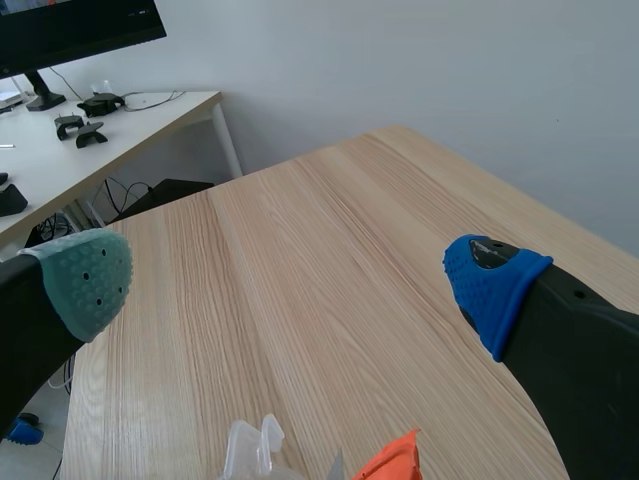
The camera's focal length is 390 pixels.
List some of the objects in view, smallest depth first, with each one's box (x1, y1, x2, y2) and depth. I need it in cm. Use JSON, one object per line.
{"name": "white desk", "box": [0, 92, 242, 248], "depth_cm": 95.2}
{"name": "black computer monitor", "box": [0, 0, 166, 111], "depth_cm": 99.6}
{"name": "black plastic bracket", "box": [76, 122, 108, 149], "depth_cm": 104.0}
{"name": "black plastic bracket", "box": [54, 115, 85, 141], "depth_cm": 111.8}
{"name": "clear plastic container", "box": [91, 80, 114, 95], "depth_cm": 143.4}

